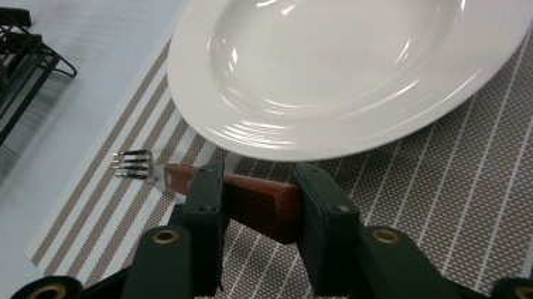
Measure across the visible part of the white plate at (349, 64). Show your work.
Actual size ≈ 18.0 cm
Edges: (168, 80), (489, 80)
Apparent size = 489 - 168 = 321 px
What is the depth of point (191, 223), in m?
0.076
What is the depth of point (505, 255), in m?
0.135
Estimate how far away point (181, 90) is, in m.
0.211
